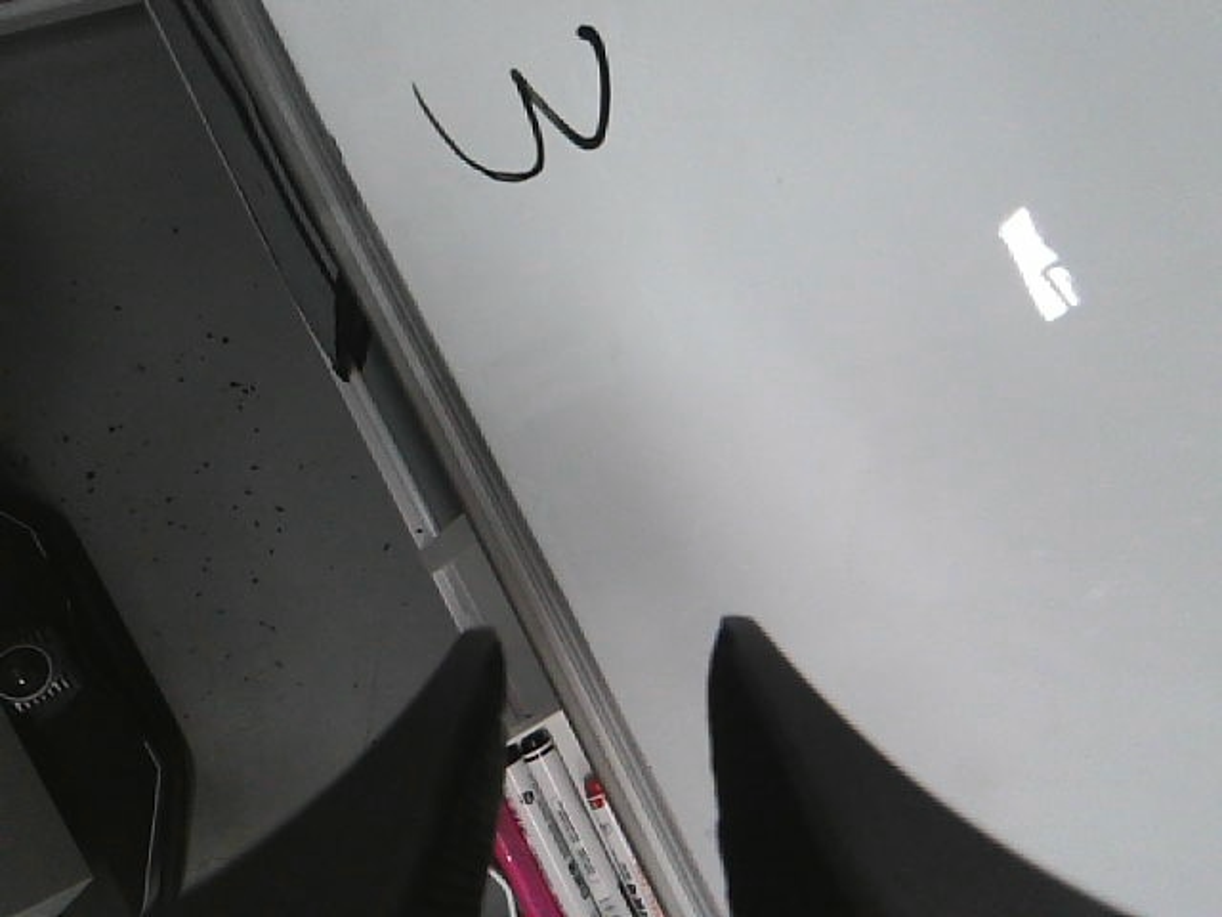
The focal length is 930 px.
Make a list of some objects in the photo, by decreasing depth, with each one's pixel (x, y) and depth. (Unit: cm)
black plastic object: [83, 703], 87.0 cm
white marker: [610, 830], 45.7 cm
white marker: [541, 755], 45.4 cm
whiteboard: [884, 337], 24.7 cm

